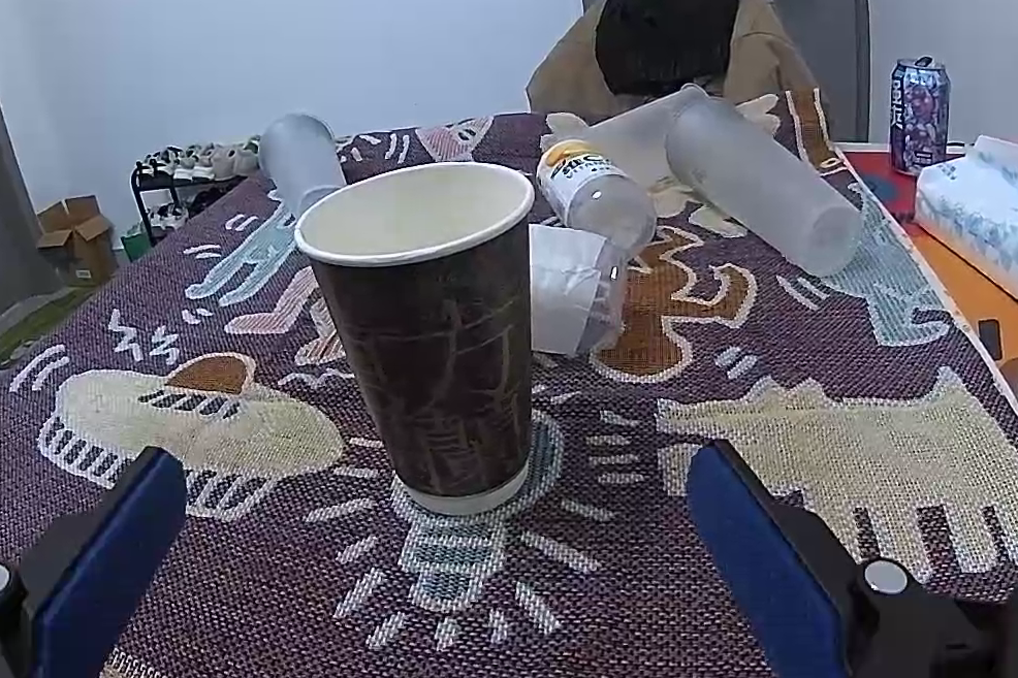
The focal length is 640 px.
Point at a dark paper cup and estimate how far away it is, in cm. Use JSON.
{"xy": [419, 258], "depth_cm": 19.5}
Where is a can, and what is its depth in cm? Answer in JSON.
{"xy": [918, 81], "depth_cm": 45.2}
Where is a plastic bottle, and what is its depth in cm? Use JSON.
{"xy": [591, 193], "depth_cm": 42.8}
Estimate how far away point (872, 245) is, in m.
0.389
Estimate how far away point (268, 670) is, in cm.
20.1
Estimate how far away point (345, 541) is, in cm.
26.1
